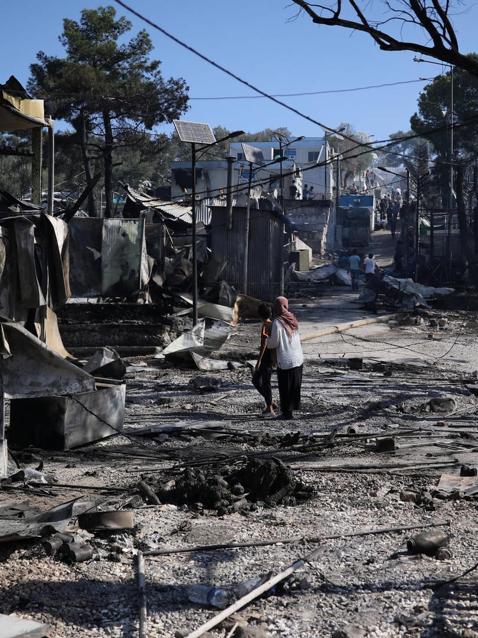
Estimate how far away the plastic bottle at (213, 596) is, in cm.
415.6
